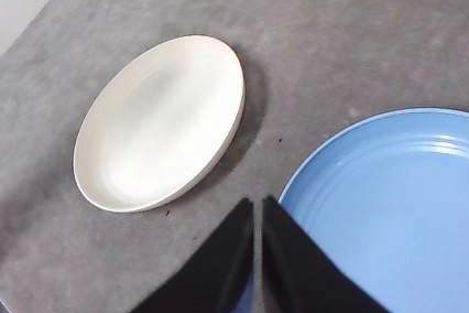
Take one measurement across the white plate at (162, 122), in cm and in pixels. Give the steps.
Physical span ≈ 19.5 cm
Edges: (87, 198), (233, 52)
Span in pixels = √((233 - 87)² + (198 - 52)²) = 206 px
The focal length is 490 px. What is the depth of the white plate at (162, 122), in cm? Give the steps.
Distance from the camera = focal length × physical span / span in pixels = 490 × 19.5 / 206 = 46.4 cm
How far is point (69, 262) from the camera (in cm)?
46.8
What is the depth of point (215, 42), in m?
0.510
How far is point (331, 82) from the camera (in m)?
0.440
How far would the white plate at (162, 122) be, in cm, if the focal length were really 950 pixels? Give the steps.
Distance from the camera = focal length × physical span / span in pixels = 950 × 19.5 / 206 = 89.9 cm
